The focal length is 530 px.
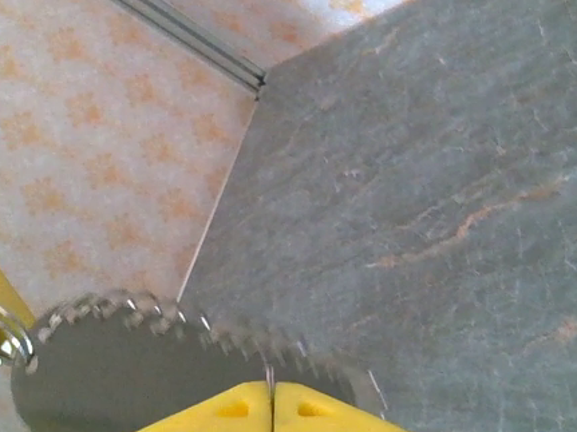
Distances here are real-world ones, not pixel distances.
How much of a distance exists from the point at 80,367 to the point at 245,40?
759mm

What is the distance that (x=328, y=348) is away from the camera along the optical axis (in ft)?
1.499

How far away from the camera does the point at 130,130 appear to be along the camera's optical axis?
31.79 inches

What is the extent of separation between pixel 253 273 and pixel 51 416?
474 millimetres

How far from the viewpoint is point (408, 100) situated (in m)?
0.524

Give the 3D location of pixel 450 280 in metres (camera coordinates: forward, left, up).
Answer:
(0.393, -0.121, -0.048)

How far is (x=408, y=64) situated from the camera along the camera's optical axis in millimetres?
549

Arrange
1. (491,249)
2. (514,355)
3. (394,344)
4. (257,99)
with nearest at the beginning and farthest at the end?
(514,355), (491,249), (394,344), (257,99)

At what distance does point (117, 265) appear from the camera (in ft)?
2.616

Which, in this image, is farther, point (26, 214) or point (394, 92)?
point (26, 214)

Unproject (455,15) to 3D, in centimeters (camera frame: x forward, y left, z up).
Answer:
(52.3, -16.7, 20.1)

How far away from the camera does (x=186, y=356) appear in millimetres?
155

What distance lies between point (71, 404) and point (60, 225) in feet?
2.185

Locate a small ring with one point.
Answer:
(11, 335)

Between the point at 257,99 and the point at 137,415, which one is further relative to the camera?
the point at 257,99

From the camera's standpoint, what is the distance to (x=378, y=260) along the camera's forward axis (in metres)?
0.464

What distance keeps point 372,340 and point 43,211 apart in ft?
1.746

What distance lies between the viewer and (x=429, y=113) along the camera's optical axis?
49.2 cm
